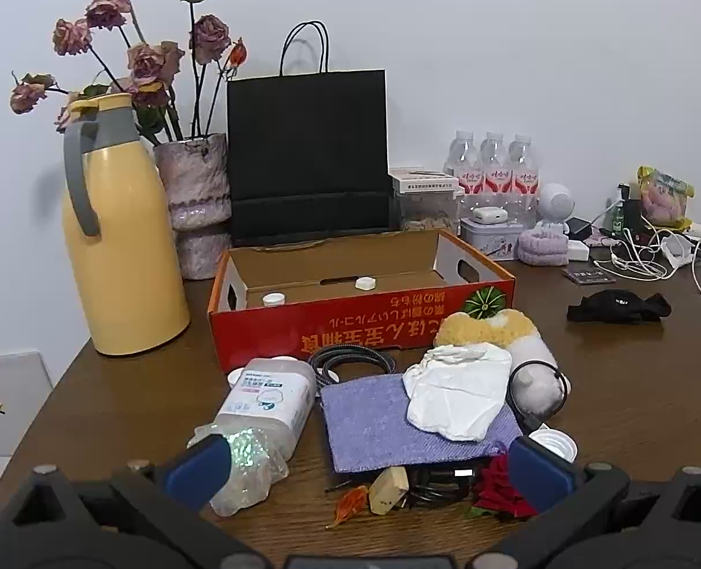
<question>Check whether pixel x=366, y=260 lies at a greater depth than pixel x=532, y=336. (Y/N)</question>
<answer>Y</answer>
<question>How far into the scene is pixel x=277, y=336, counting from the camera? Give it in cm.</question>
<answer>42.4 centimeters</answer>
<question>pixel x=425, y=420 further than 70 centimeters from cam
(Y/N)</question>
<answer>N</answer>
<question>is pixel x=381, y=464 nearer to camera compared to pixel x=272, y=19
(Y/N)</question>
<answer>Y</answer>
